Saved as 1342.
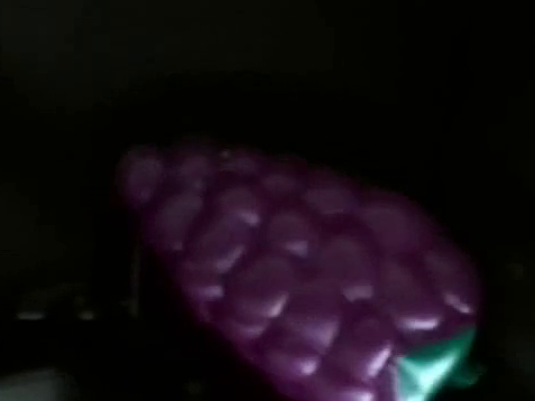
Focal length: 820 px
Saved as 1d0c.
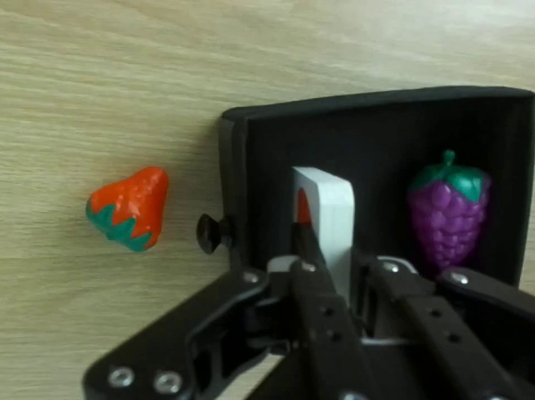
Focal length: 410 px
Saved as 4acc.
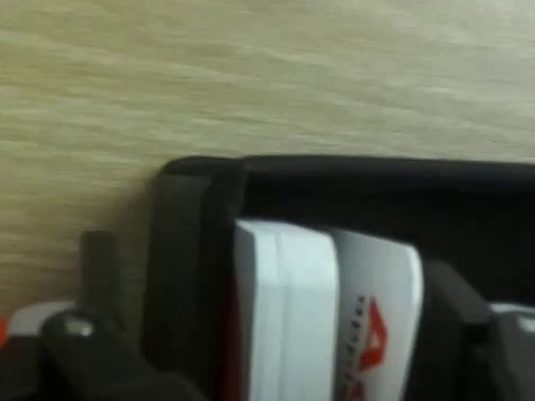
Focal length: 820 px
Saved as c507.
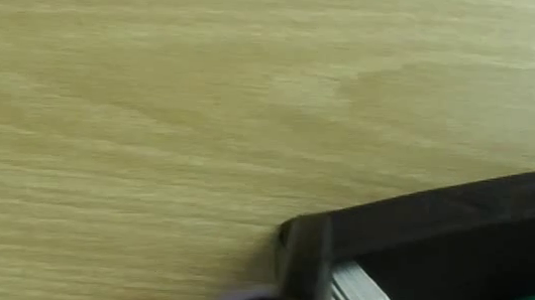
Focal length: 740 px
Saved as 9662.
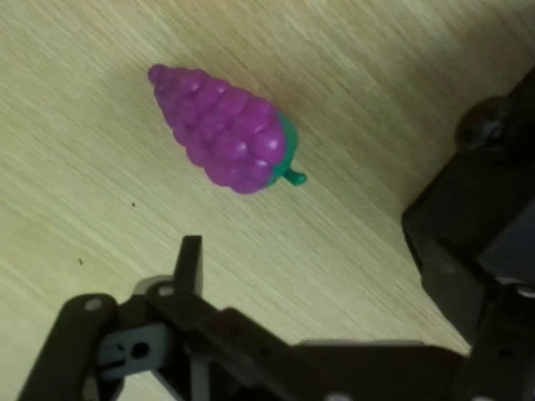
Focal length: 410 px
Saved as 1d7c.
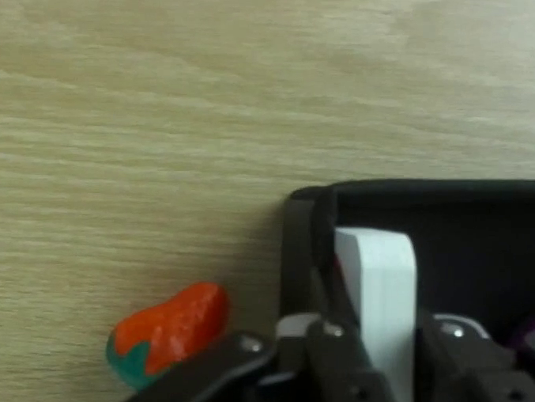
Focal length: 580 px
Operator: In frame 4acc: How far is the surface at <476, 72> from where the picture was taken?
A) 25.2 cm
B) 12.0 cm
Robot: A
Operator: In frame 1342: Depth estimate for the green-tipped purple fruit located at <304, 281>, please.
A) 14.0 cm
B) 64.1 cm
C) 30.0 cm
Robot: A
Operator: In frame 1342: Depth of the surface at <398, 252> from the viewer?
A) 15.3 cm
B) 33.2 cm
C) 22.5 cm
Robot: A
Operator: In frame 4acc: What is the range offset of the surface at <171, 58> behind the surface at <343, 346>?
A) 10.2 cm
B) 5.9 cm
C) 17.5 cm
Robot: B
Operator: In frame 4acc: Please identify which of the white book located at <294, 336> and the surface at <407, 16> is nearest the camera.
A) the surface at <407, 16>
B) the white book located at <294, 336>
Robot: B
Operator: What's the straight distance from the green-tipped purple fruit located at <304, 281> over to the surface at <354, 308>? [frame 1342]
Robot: 0.9 cm
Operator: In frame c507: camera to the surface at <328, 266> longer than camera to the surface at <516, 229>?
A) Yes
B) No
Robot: B
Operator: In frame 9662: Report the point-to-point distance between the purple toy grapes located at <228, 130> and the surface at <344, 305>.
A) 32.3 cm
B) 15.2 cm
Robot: B
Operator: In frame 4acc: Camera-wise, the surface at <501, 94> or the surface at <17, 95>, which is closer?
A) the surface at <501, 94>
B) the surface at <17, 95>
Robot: B
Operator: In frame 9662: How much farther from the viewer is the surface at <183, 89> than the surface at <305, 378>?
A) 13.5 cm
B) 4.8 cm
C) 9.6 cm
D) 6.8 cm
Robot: C
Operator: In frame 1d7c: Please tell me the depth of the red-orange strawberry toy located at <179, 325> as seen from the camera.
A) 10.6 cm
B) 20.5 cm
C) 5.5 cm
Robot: B
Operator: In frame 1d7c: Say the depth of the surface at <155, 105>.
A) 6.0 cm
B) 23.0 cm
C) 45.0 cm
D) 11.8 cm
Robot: B
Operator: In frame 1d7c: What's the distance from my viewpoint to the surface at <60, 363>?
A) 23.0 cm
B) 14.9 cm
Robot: A
